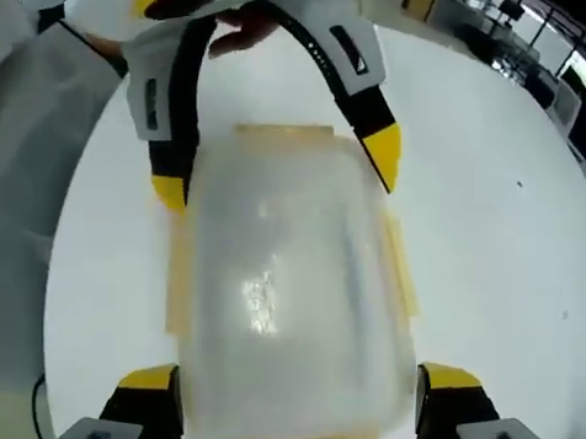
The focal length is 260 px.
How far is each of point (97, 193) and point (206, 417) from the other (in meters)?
0.22

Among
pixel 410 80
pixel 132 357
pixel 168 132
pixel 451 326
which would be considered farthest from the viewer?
pixel 410 80

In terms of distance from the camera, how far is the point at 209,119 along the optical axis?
0.841 feet

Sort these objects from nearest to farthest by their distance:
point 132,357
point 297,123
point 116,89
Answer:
point 132,357 < point 297,123 < point 116,89

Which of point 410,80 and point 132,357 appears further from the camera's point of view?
point 410,80

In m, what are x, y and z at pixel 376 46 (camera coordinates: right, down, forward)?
(0.036, -0.078, 0.093)

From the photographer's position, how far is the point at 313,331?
14.2 cm

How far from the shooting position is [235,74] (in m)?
0.30

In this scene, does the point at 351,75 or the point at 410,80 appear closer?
the point at 351,75

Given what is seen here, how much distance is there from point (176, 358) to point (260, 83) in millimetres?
309

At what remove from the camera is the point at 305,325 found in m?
0.14

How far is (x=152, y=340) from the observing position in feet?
0.50

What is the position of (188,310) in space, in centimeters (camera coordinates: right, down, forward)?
(-6.7, 5.7, 15.0)

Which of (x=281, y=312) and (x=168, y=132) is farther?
(x=281, y=312)

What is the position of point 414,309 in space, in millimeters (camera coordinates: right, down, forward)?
(96, 69, 181)

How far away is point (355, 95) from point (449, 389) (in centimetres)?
13.0

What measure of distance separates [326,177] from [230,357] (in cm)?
14.1

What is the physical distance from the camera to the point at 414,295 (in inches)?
7.36

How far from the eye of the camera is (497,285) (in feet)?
0.65

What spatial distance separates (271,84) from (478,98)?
420mm

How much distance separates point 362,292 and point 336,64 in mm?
131

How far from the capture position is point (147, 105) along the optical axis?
10.8 cm

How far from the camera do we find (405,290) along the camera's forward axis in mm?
187
